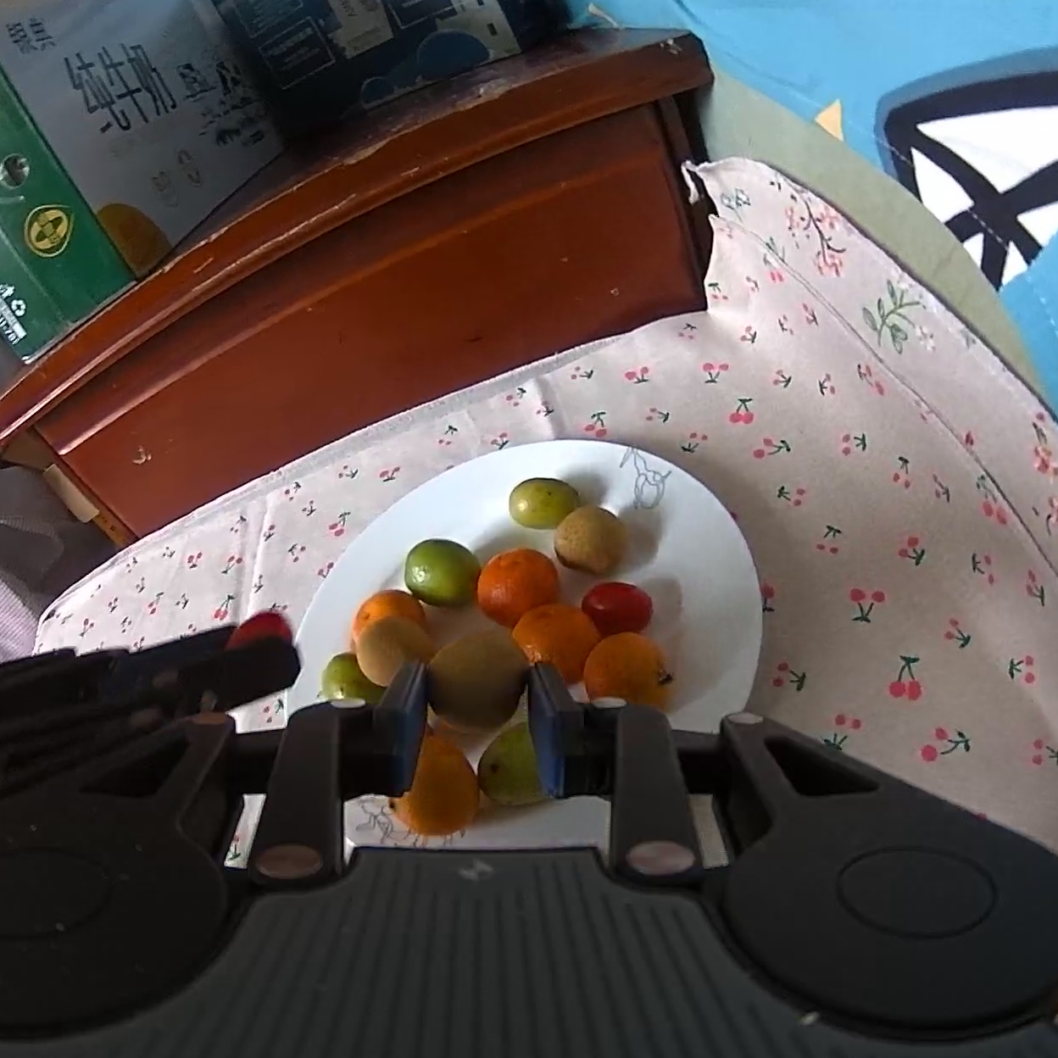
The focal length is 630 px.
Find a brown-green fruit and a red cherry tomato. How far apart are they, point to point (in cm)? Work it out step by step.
Brown-green fruit: pixel (588, 540), depth ≈ 24.6 cm
Red cherry tomato: pixel (620, 609), depth ≈ 22.5 cm
Gap across the image ≈ 2.6 cm
Depth gap = 24.6 − 22.5 = 2.1 cm
Distance = √(gap across the image² + depth gap²) = √(2.6² + 2.1²) = 3.3 cm
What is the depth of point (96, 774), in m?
0.07
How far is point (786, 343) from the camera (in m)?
0.28
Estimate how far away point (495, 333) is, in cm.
35.6
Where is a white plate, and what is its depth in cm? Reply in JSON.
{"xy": [687, 551], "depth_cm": 24.2}
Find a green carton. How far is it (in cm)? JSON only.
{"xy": [65, 138], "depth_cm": 23.3}
